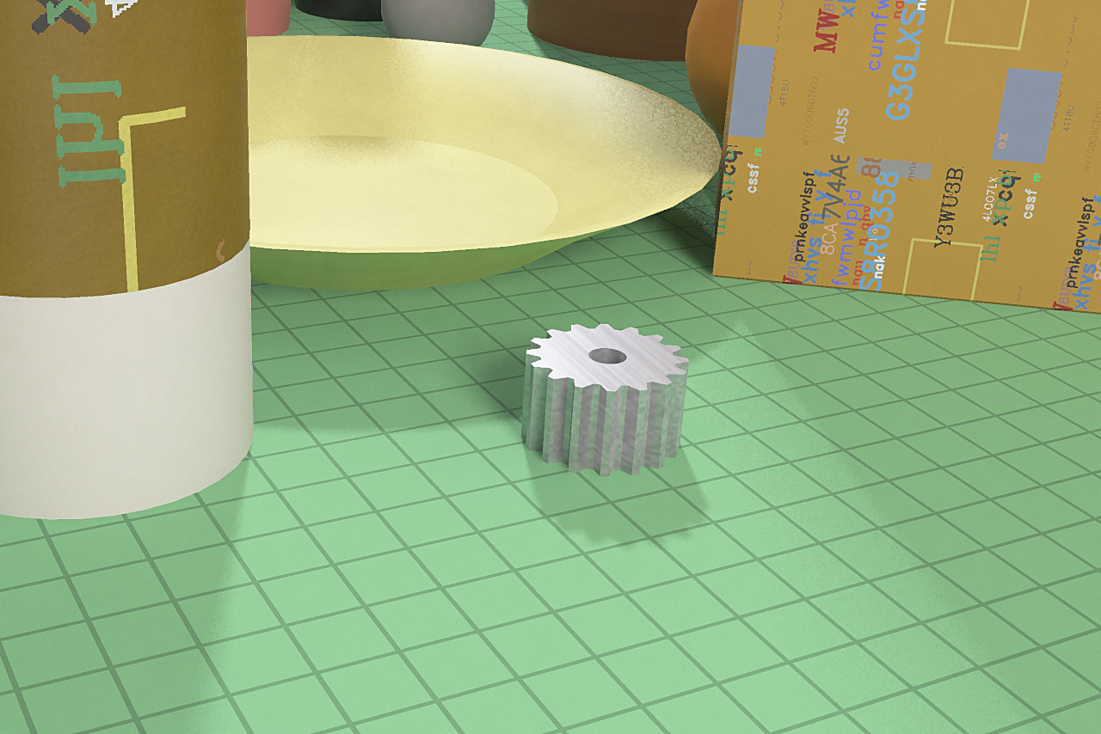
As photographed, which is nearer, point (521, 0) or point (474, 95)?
point (474, 95)

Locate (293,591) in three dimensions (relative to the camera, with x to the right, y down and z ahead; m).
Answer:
(-0.040, 0.035, 0.247)

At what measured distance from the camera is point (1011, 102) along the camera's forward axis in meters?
0.358

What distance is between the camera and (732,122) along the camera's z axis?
367 mm

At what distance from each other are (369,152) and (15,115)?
214mm

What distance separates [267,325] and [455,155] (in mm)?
123

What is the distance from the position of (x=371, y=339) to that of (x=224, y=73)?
96 millimetres

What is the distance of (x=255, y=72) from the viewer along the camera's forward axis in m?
0.467

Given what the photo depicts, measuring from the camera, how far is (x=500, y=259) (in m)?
0.352

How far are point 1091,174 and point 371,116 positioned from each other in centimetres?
20.7

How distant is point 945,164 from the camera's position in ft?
1.198

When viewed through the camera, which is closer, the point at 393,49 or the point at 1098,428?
the point at 1098,428

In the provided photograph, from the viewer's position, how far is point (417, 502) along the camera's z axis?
275mm

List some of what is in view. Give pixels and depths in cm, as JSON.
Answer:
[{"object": "plate", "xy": [447, 159], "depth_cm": 44.3}]

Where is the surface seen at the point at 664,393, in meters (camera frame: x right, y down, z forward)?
(0.021, 0.005, 0.285)

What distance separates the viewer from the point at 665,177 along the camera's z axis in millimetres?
395

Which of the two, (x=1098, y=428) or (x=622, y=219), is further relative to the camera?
(x=622, y=219)

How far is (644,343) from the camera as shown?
301 mm
